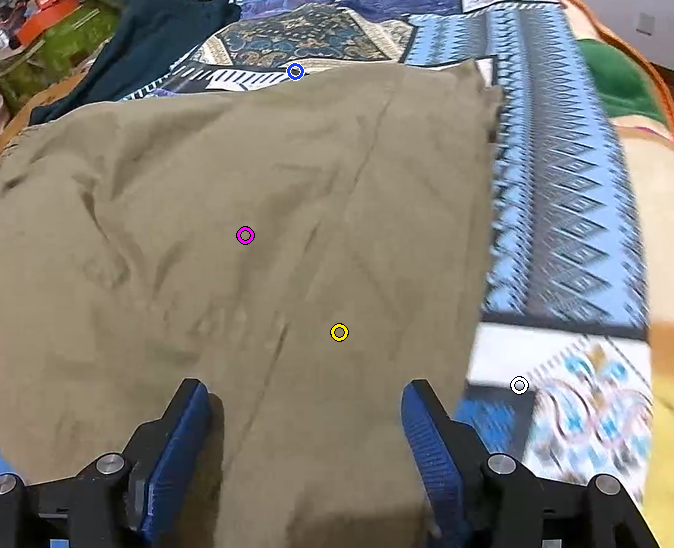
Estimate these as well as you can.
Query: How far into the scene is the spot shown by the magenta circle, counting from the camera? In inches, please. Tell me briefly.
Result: Maybe 6.4 in.
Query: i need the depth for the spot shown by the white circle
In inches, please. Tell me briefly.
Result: The camera is 4.7 in from the spot shown by the white circle.
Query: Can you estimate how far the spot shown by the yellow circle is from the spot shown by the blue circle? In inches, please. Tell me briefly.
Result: 10.2 in
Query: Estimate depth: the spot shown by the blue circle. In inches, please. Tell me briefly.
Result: About 12.0 in.
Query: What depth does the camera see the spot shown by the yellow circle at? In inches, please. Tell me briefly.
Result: The spot shown by the yellow circle sits about 5.5 in away.
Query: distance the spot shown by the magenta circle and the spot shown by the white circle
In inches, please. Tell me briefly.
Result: I get 4.9 in.
